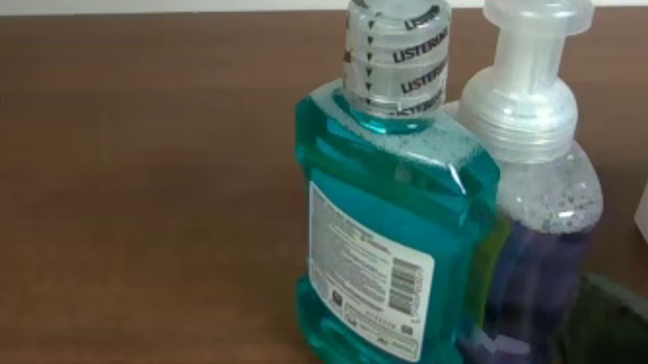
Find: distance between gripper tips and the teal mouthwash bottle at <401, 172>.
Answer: 11.2 centimeters
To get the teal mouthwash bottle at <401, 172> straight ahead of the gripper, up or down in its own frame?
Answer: down
